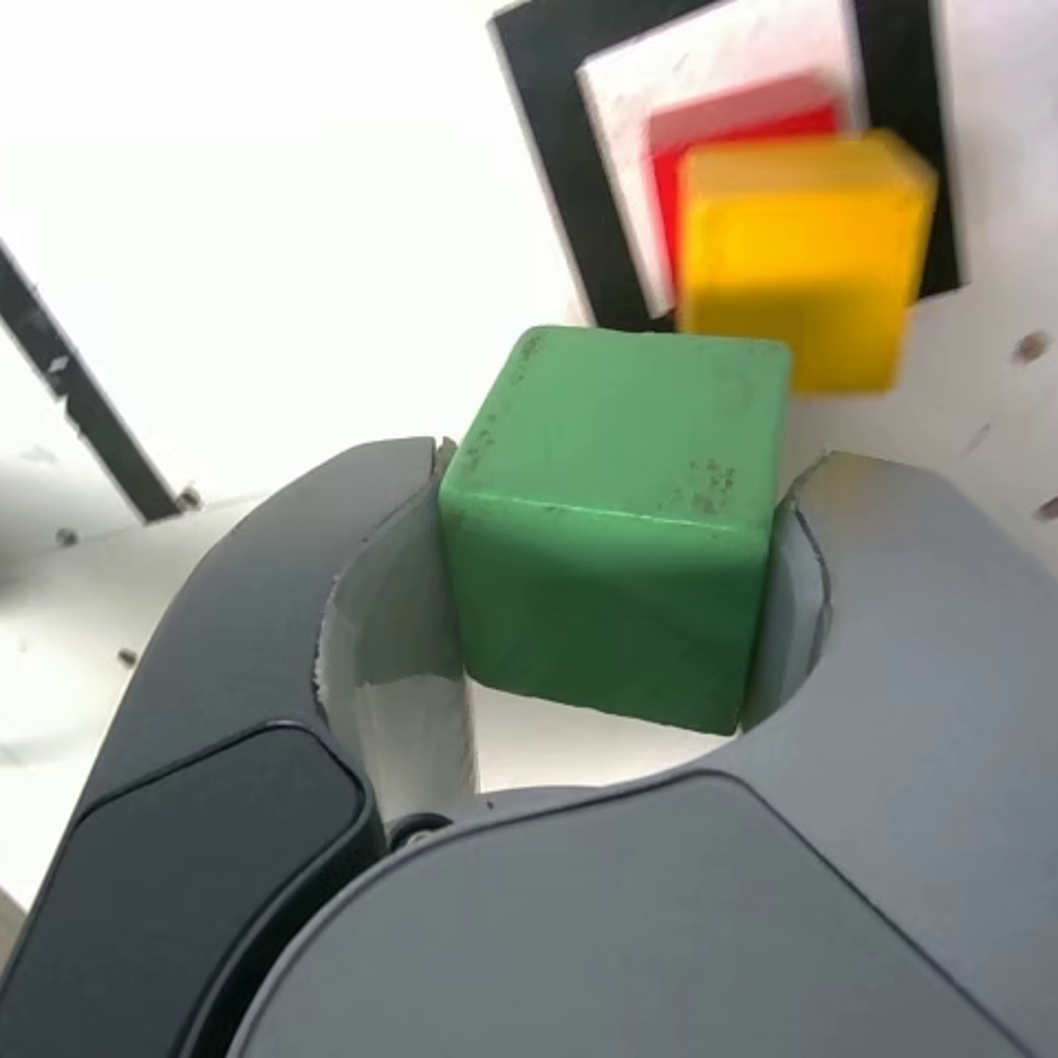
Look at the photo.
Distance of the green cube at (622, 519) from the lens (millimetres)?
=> About 98mm
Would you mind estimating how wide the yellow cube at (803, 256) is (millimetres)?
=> About 42mm
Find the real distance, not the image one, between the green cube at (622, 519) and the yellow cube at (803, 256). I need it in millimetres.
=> About 84mm
